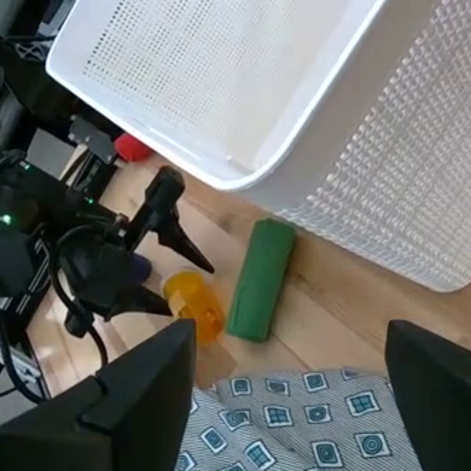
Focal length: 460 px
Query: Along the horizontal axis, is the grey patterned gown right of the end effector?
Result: Yes
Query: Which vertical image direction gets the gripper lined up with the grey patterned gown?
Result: down
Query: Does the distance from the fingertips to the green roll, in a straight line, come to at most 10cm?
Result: No
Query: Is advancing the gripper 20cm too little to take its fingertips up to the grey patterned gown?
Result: No
